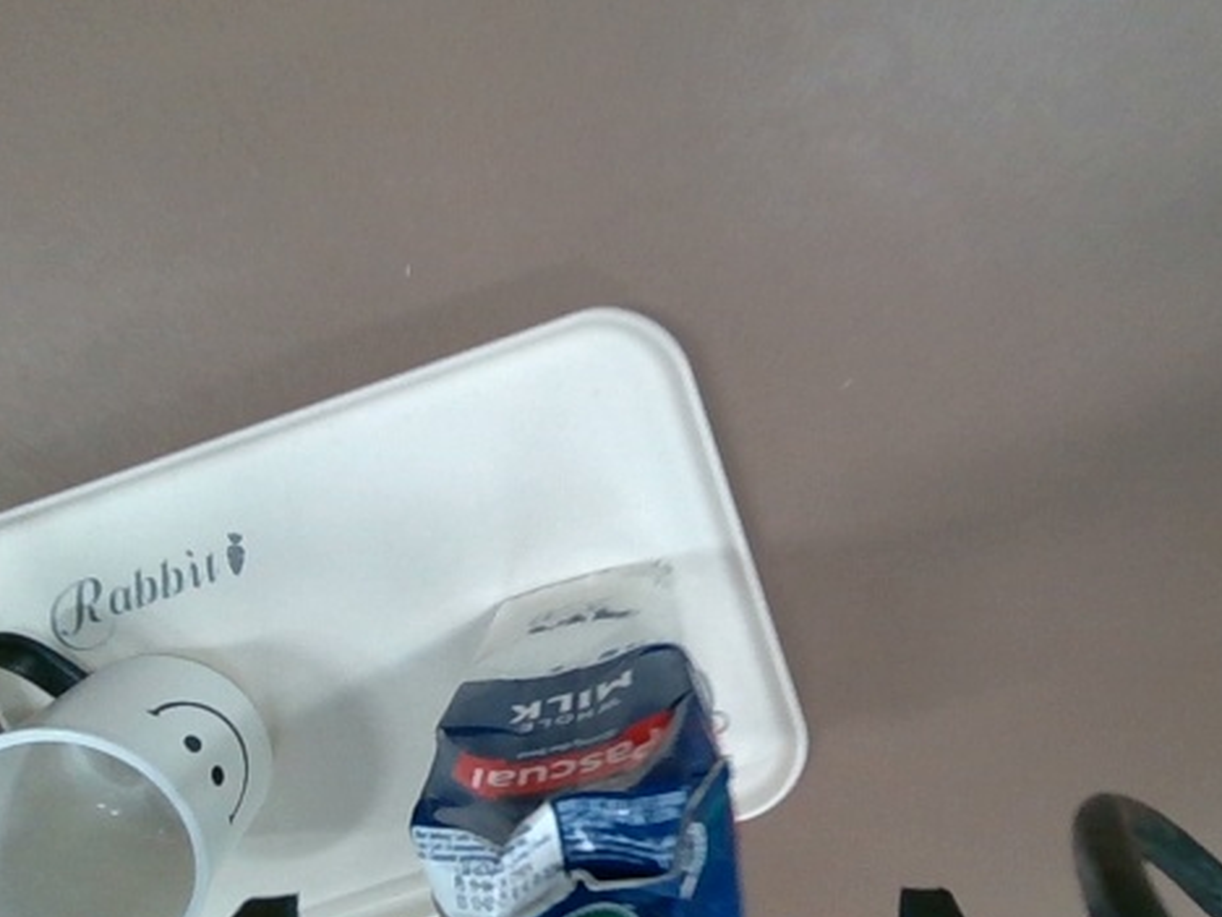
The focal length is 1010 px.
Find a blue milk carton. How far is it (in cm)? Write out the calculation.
Location: (570, 821)
Endpoints: (420, 853), (725, 785)
Apparent size = √((725 - 420)² + (853 - 785)²) = 312 px
Physical size ≈ 7.4 cm
Depth = focal length · physical size / apparent size = 1010 · 7.4 / 312 = 24.0 cm
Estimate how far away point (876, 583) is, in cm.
41.8
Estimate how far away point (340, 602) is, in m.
0.401
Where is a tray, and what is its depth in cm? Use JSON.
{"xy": [327, 549], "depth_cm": 39.6}
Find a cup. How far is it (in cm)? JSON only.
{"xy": [77, 829], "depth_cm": 38.8}
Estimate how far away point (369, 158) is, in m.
0.368
